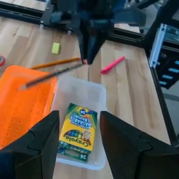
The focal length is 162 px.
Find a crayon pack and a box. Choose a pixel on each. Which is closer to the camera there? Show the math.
Crayon pack: pixel (77, 131), depth ~ 35.1 cm
Box: pixel (82, 100), depth ~ 44.5 cm
Compare the depths: 35.1 < 44.5
Closer: crayon pack
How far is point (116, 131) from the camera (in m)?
0.079
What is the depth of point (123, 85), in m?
0.506
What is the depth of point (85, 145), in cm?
33.6
